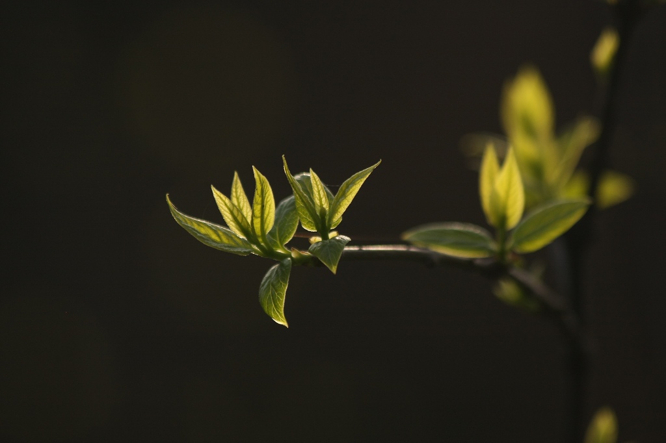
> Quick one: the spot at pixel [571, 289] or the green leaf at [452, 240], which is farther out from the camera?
the spot at pixel [571, 289]
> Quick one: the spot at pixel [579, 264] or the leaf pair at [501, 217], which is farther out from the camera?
the spot at pixel [579, 264]
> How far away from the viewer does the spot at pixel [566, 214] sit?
19.2 cm
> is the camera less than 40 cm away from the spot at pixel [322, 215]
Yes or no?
yes
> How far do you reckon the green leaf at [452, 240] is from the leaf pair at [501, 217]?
1.6 cm
